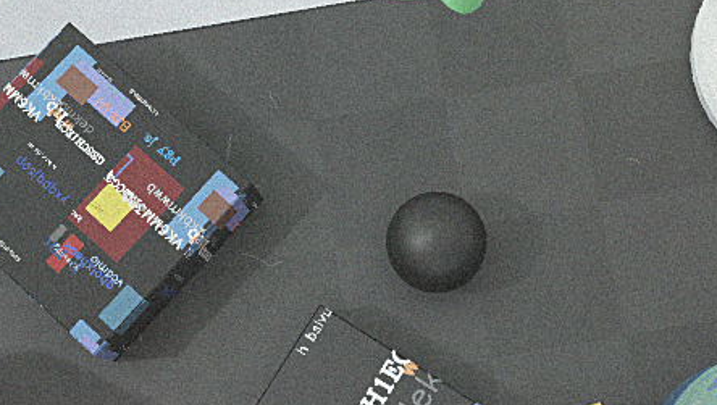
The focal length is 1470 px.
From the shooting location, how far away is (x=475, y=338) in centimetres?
58.9

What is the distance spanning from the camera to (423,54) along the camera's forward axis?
61.1cm

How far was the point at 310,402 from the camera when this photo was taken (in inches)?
22.16

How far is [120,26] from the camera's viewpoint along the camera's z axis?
5.144ft

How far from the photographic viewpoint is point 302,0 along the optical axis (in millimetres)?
1560

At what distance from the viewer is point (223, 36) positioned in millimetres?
618

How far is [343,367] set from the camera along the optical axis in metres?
0.564

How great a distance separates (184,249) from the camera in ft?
1.856
